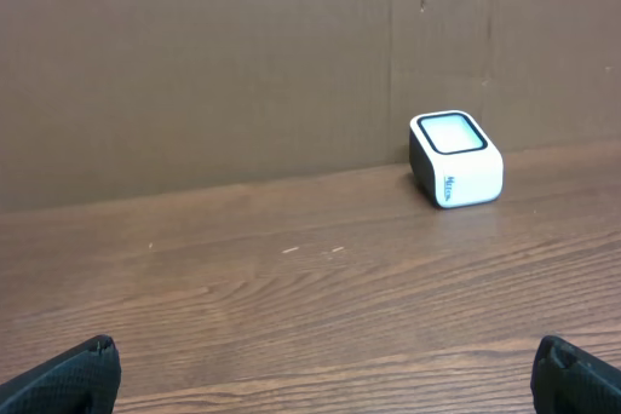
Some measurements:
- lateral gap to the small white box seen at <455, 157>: Right: 16.7 cm
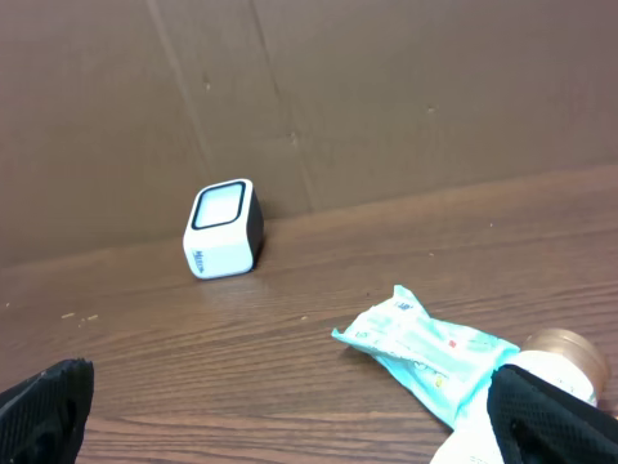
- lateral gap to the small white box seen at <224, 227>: Left: 8.7 cm
